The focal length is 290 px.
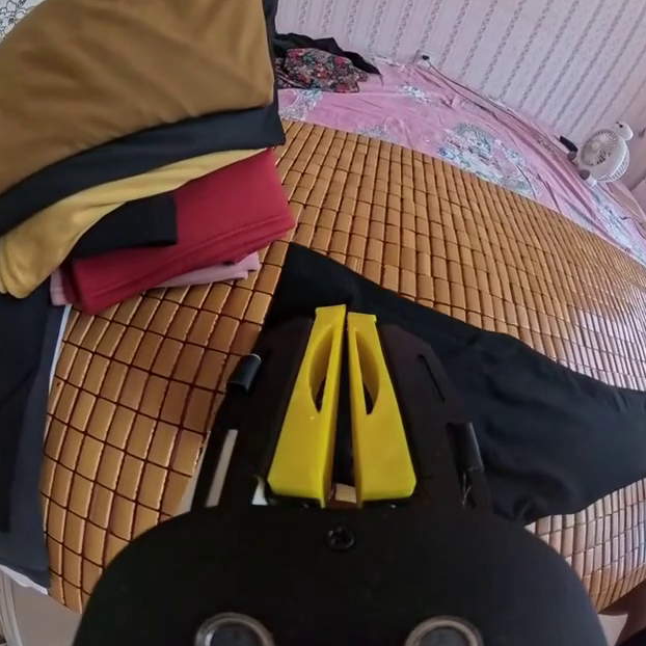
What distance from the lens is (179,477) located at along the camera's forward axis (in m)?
0.27

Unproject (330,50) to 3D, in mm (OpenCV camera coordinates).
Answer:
(3, -1280, 1008)

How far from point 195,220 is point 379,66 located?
1506 mm

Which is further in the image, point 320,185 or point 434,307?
point 320,185

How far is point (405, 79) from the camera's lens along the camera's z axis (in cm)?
108.1

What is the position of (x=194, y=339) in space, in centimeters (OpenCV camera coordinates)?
(-16.0, 2.1, 34.7)

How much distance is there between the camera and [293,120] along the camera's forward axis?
0.65 m

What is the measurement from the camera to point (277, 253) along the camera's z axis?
430 millimetres

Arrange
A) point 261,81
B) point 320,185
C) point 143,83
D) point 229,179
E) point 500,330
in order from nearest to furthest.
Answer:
point 143,83 → point 261,81 → point 229,179 → point 500,330 → point 320,185

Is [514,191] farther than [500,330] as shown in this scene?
Yes

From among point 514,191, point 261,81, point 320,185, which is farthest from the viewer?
point 514,191

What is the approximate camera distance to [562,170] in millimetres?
912

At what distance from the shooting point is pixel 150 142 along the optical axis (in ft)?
0.72

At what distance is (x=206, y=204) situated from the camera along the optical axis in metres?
0.30

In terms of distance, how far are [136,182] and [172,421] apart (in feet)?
0.82

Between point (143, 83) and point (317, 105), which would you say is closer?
point (143, 83)

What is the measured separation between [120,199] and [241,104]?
154mm

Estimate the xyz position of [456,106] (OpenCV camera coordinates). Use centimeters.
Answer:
(59.2, -98.9, 101.3)

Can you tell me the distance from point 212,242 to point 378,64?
1.55 meters

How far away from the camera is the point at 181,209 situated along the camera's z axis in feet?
0.95

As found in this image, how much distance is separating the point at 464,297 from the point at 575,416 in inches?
11.24

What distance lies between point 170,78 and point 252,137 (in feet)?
0.39

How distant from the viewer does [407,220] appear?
513 mm
